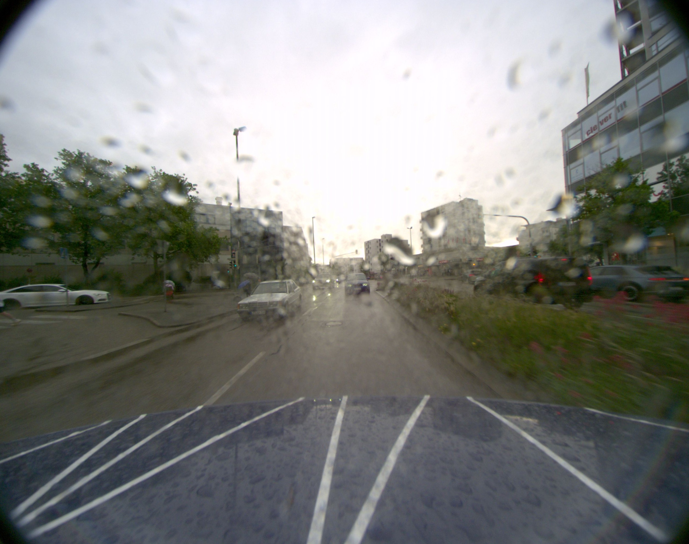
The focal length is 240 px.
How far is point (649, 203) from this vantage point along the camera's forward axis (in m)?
17.2

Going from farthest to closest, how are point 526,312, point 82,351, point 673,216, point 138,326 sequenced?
1. point 673,216
2. point 138,326
3. point 82,351
4. point 526,312

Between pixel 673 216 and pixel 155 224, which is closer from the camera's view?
pixel 673 216

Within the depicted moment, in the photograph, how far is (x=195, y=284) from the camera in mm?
41489

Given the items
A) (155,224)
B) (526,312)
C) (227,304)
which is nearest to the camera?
(526,312)

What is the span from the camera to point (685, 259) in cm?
1868

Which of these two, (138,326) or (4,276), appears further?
(4,276)

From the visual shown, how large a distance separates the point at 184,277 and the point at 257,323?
3457 cm

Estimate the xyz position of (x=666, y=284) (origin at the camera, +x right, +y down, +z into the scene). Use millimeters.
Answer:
(12304, 383, 9276)

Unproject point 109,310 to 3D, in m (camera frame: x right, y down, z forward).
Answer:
(-12.51, 1.90, 12.80)

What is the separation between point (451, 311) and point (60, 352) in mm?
9855

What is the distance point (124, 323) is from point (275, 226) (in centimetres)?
4191

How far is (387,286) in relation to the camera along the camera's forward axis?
18869mm

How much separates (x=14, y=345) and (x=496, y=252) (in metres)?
78.4

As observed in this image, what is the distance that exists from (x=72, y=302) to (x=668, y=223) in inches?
1569

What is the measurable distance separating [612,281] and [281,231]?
1858 inches

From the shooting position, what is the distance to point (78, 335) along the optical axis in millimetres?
7727

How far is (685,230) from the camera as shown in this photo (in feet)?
56.8

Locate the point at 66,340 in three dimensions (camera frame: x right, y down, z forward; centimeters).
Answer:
(-833, 197, 721)

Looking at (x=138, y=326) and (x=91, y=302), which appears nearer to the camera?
(x=138, y=326)

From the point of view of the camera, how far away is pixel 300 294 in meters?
11.5

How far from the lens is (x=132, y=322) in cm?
955

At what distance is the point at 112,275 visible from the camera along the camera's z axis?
31843 mm
